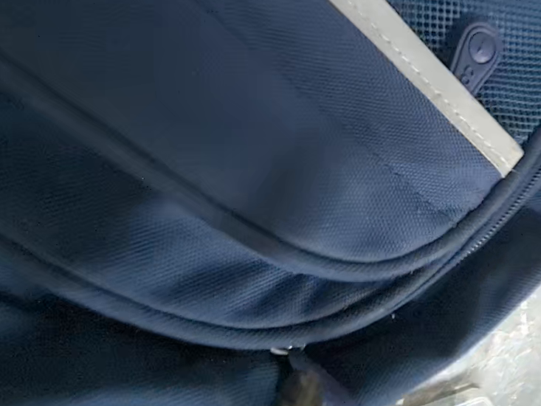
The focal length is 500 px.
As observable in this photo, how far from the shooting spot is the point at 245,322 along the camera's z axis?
0.471 feet

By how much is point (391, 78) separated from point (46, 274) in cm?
8.7

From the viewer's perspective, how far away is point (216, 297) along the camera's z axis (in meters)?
0.141

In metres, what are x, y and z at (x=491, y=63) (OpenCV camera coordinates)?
(0.057, -0.034, 0.120)

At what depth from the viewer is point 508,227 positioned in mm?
161

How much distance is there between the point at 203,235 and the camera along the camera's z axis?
13.6cm

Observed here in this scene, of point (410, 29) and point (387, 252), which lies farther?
point (387, 252)

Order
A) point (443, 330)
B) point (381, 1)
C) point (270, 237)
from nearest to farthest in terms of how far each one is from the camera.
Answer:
point (381, 1) < point (270, 237) < point (443, 330)

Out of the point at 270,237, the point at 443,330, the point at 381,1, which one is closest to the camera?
the point at 381,1

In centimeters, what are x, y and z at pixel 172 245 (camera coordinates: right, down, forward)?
(-2.1, 0.9, 13.6)

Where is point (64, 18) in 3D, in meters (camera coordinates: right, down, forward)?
(-0.038, -0.034, 0.110)

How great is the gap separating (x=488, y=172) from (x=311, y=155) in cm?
5.0

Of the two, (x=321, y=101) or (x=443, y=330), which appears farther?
(x=443, y=330)

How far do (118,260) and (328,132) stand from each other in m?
0.055

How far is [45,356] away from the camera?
0.486ft

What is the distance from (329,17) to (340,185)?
0.040 meters

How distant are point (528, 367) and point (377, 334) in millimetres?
132

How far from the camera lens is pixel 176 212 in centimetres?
13.3

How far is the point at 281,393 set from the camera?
0.323 ft

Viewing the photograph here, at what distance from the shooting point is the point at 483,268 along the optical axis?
160 mm

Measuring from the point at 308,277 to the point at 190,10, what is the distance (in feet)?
0.233

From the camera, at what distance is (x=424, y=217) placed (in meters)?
0.135

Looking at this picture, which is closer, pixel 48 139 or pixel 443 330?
pixel 48 139
